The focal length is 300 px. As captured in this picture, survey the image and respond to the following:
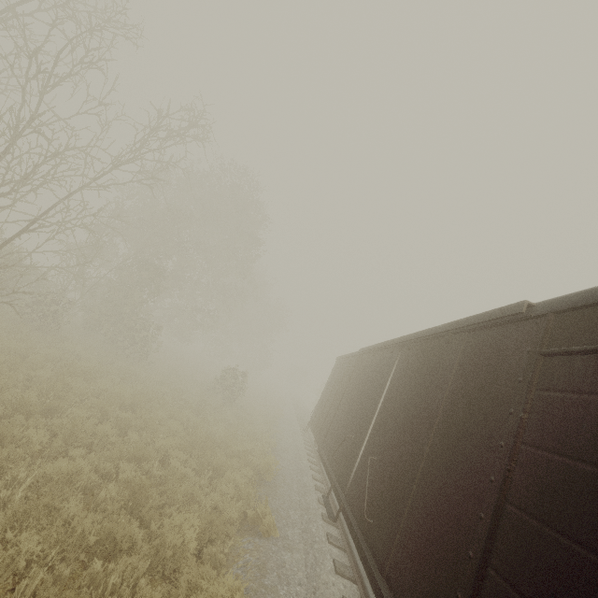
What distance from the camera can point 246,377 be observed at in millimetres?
19047

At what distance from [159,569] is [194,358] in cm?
3007

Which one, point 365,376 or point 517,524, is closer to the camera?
point 517,524

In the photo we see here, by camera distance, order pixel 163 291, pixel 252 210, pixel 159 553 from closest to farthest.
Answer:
1. pixel 159 553
2. pixel 163 291
3. pixel 252 210

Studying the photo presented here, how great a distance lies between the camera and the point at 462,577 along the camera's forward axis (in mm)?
2639

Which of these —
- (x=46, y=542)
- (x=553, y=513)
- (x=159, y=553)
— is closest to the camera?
(x=553, y=513)

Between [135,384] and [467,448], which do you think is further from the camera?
[135,384]

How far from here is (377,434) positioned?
585 cm

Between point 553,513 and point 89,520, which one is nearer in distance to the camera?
point 553,513

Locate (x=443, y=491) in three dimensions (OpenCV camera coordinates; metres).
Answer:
(1.64, 2.18, 3.39)

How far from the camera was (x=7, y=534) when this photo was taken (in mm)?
3652

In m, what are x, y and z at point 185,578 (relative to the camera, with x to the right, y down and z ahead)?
(-1.60, 3.95, 4.22)

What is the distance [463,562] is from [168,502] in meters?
5.82

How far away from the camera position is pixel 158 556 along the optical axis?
4.62 metres

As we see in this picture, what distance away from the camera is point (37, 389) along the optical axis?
8.03m

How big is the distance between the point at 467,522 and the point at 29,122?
485 inches

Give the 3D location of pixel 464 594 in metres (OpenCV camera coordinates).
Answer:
(1.41, 2.52, 2.55)

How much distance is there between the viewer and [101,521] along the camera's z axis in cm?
517

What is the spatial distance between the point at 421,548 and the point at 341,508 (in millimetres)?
2637

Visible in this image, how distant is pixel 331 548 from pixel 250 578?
241 centimetres

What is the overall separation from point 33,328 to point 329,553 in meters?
15.4

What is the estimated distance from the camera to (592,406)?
2250 mm
